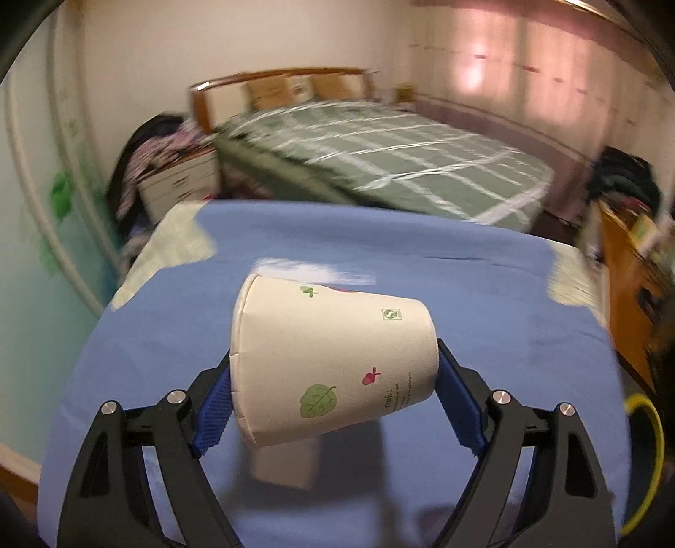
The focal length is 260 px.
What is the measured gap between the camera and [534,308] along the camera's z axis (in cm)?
20.8

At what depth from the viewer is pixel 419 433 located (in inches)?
5.71

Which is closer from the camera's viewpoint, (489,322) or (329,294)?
(329,294)

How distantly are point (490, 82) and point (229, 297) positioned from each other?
123.30 inches

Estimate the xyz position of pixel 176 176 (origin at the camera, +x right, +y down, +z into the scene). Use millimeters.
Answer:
(-1092, -699, 1437)

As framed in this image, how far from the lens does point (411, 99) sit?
2.584 m

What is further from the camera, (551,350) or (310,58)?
(310,58)

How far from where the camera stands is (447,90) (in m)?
2.199

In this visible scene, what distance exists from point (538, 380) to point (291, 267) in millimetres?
258

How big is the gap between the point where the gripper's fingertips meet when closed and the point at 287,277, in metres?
0.131

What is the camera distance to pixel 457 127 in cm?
237.4

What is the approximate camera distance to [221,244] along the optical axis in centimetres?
27.9

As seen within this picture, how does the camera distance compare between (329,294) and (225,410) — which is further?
(329,294)

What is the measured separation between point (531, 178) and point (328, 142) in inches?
43.93

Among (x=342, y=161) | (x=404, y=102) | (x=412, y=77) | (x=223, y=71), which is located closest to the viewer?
(x=342, y=161)

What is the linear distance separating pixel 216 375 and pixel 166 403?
2.4cm

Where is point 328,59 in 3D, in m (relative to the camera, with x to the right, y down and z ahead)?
(-0.077, -2.206, 1.921)

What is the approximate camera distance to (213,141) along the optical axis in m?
1.582

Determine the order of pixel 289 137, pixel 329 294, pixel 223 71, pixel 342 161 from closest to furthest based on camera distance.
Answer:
pixel 329 294 < pixel 342 161 < pixel 289 137 < pixel 223 71

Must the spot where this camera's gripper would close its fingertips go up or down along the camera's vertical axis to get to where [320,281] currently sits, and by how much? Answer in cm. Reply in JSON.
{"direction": "up", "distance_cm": 3.2}

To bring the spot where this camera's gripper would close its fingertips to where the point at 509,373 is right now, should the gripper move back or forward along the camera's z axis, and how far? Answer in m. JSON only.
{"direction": "forward", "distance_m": 0.037}

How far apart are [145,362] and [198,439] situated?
175 millimetres

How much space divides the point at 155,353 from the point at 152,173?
173.0 centimetres

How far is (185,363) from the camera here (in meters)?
0.180

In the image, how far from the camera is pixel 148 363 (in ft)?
0.575

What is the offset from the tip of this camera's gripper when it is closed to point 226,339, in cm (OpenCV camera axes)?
(-9.0, 1.6, 6.7)

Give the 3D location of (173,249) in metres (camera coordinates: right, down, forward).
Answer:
(-0.201, -0.036, 0.276)
